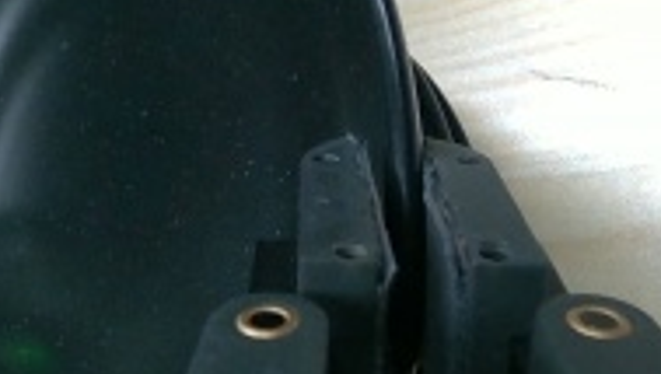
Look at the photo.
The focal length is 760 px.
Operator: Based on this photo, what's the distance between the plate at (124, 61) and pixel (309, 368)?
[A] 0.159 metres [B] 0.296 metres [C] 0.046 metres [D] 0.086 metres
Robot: A
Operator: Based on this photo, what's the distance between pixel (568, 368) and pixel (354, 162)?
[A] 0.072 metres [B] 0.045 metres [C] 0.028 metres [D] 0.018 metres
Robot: B
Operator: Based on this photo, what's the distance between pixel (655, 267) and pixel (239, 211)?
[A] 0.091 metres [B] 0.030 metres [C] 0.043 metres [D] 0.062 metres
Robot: A
